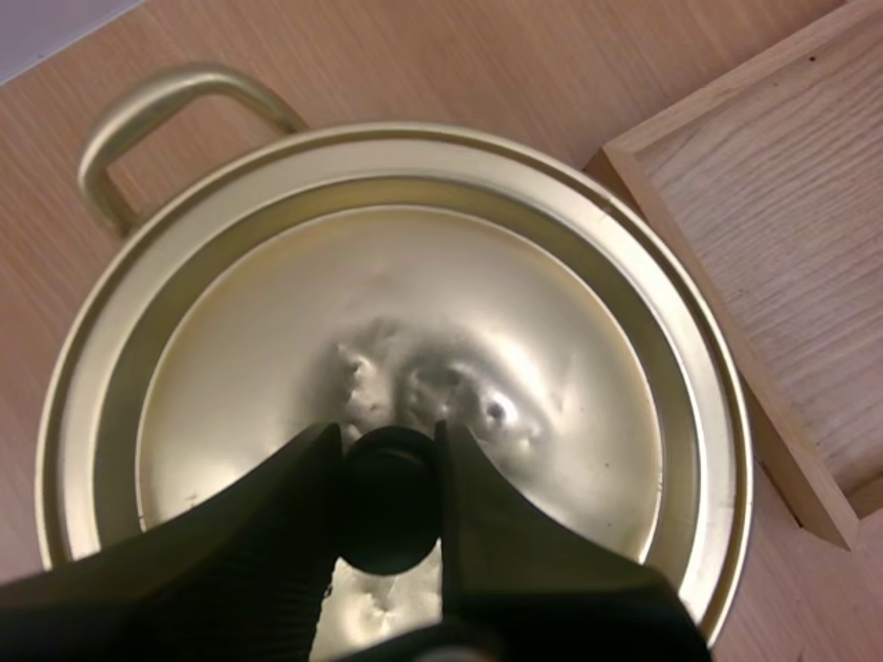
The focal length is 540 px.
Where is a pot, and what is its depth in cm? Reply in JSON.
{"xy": [366, 276], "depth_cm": 14.0}
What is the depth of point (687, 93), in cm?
20.1
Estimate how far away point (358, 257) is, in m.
0.139
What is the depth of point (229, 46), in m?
0.199
